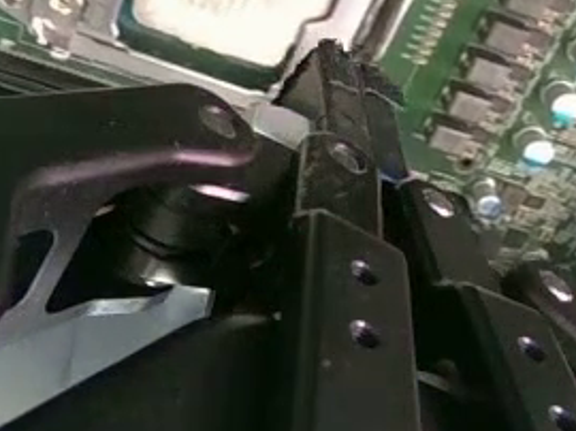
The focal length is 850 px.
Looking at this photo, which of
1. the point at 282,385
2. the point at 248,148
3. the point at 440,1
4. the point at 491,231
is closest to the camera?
the point at 282,385

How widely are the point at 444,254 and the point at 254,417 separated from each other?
4.3 cm

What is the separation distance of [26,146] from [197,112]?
0.027 metres

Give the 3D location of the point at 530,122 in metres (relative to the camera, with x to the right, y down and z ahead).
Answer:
(0.064, -0.025, 0.224)

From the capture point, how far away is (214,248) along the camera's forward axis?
0.111m

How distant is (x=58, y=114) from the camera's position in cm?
9.4

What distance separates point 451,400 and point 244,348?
0.079ft

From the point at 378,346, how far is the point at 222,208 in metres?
0.034

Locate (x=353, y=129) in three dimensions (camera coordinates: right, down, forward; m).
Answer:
(0.010, -0.014, 0.133)

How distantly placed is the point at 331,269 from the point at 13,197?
0.033m

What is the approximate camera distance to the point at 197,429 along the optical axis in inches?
2.89

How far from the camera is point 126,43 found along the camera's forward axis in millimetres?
205

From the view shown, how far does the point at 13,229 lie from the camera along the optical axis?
7.7 centimetres

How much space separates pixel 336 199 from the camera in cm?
10.9

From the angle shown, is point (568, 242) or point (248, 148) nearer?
point (248, 148)

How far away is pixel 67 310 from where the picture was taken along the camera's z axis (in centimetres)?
10.0

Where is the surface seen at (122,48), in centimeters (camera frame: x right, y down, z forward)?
(-4.0, -4.1, 20.4)

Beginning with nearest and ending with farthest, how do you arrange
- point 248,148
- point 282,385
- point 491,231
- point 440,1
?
point 282,385
point 248,148
point 440,1
point 491,231

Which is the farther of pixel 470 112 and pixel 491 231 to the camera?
pixel 491 231

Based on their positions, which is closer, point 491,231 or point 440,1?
point 440,1

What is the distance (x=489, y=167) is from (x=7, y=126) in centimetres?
16.8

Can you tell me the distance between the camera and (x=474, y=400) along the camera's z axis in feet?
0.299

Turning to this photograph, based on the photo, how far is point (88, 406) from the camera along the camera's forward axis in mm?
70
